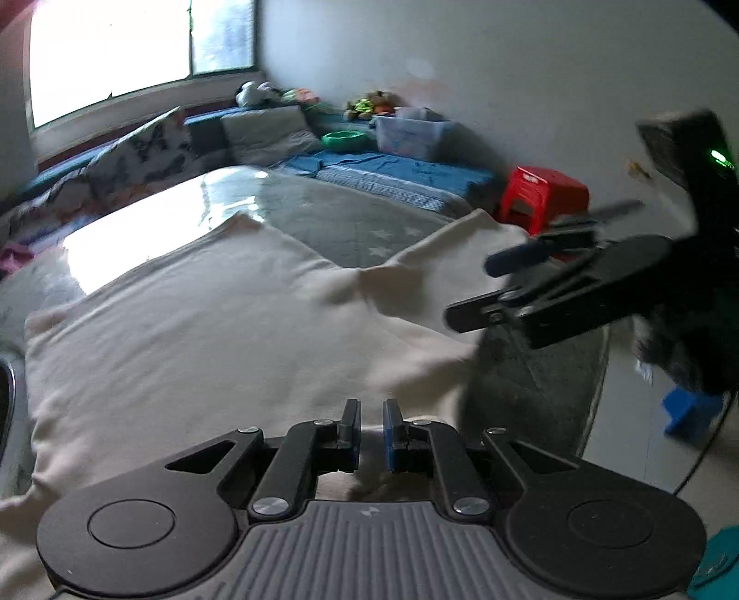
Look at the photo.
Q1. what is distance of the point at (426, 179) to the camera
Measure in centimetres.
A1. 151.9 cm

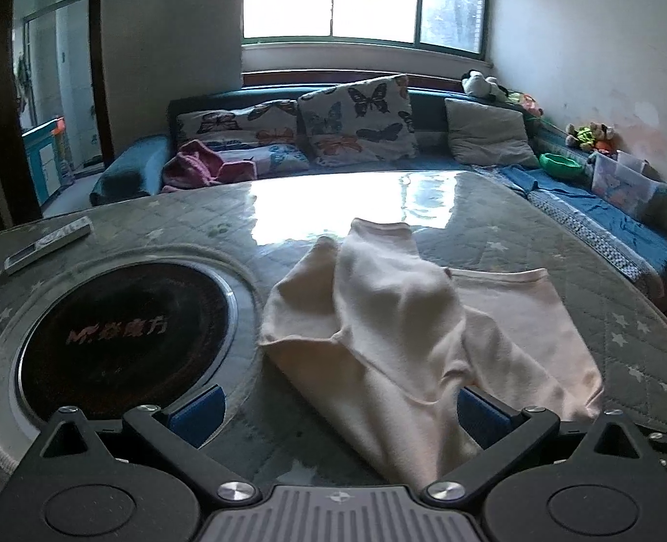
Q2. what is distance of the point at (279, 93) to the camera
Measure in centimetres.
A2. 173.3 cm

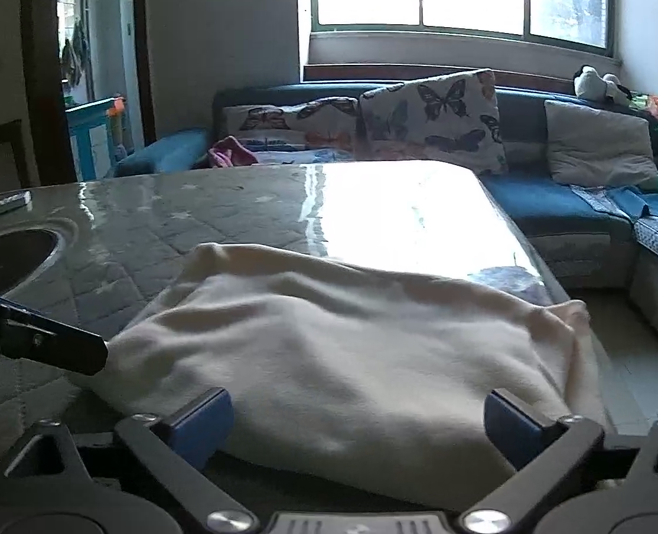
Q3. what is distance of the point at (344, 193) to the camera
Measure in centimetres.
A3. 52.2 cm

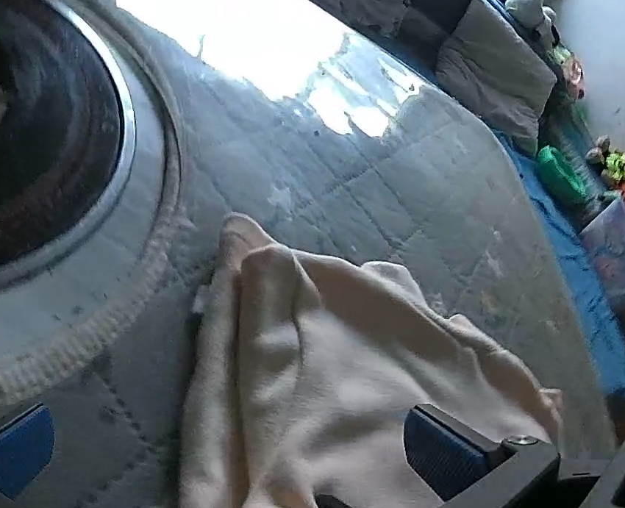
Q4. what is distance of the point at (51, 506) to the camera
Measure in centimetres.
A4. 13.9 cm

